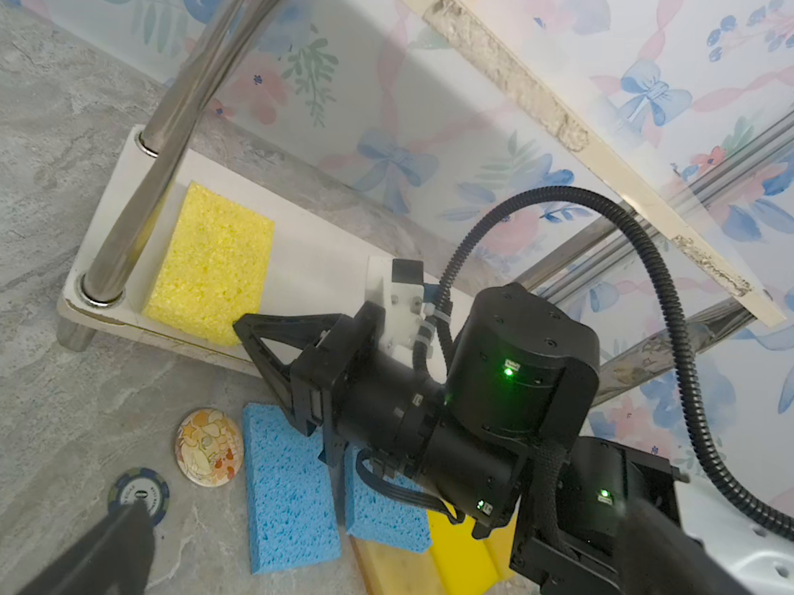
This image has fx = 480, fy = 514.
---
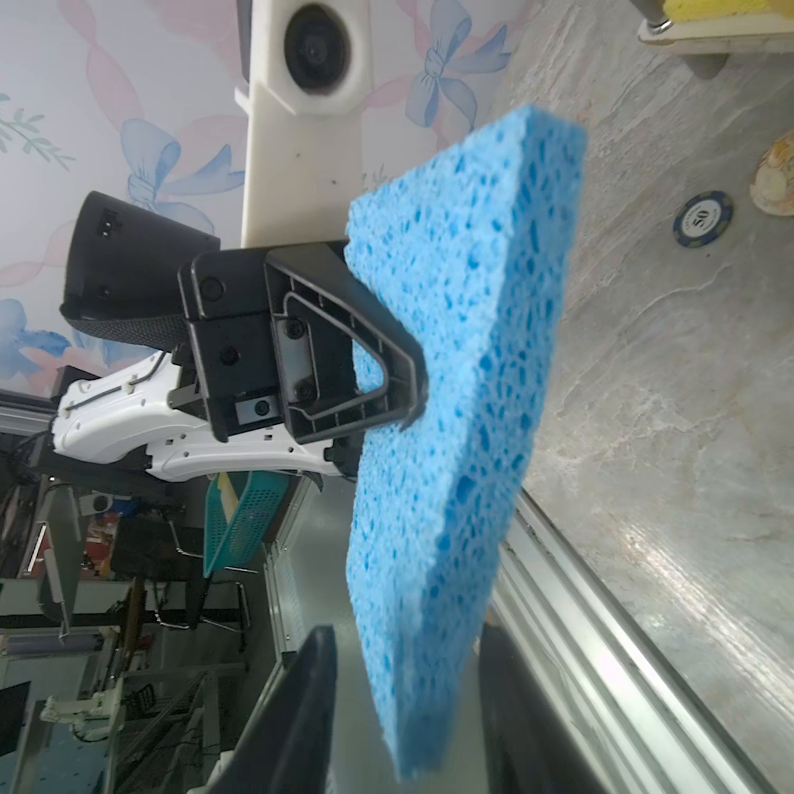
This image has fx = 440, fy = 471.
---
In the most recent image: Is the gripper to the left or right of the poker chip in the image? left
